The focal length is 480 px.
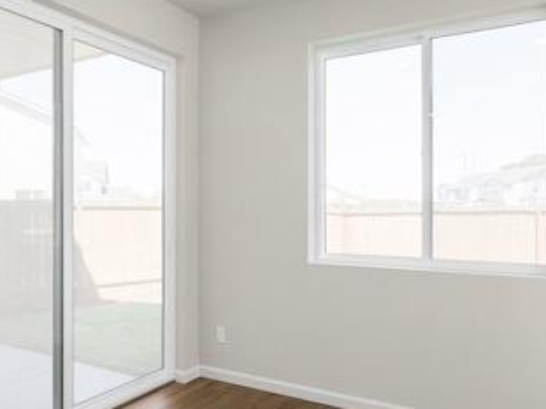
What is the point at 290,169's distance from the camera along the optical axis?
344cm

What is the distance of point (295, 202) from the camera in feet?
11.2

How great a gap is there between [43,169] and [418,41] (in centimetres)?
242

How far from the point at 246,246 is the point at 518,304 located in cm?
188

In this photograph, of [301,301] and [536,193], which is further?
[301,301]

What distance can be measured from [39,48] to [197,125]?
1.26m

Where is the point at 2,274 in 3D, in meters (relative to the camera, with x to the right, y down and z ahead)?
(-1.44, 0.38, 2.68)

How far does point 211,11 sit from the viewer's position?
12.2 feet

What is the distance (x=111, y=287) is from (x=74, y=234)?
47cm

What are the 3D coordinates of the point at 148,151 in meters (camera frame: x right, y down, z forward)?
(-0.89, -0.37, 3.57)

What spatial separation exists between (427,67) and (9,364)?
9.81 ft

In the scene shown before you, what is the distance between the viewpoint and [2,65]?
2691 millimetres

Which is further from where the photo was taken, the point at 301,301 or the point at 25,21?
the point at 301,301

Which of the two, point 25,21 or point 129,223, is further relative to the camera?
point 129,223

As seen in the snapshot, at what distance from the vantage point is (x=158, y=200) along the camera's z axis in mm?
3668

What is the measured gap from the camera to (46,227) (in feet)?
9.52

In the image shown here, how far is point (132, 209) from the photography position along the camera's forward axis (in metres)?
3.46

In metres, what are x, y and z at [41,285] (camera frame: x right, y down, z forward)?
(-1.32, 0.47, 2.86)

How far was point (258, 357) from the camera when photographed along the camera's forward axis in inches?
140

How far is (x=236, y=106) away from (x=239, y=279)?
1.30 meters

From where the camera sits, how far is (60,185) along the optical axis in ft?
9.69
